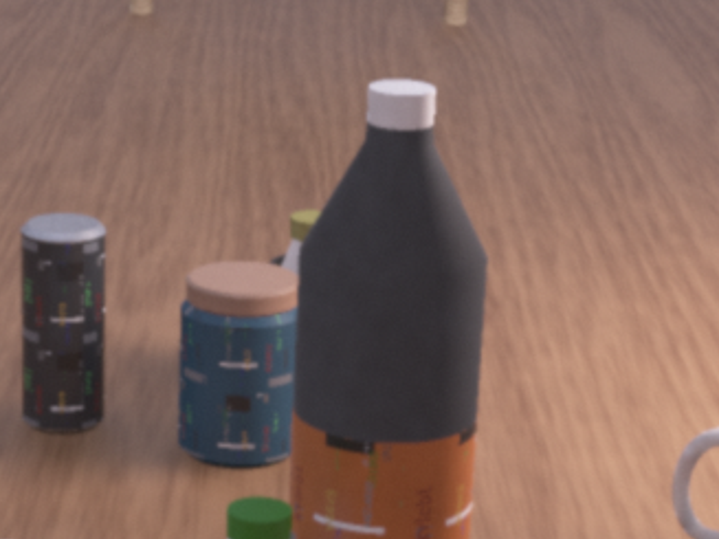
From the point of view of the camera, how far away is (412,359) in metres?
1.046

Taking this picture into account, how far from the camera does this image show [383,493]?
3.491 feet

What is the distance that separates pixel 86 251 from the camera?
143.4 centimetres

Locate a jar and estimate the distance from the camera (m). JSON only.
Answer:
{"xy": [238, 364], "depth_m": 1.399}

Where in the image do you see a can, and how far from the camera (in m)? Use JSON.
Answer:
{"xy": [62, 324], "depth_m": 1.442}

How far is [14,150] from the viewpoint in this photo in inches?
84.50

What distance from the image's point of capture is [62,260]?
1.429 meters

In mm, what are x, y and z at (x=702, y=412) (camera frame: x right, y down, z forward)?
(231, 96, 1561)

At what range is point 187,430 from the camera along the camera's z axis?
1.428 metres

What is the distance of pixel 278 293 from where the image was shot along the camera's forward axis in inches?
55.07

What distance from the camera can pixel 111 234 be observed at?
1.901 metres

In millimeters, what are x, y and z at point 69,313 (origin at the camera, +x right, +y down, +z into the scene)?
(-181, 27, 1440)

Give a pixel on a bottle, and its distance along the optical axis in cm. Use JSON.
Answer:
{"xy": [388, 430], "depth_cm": 105.5}
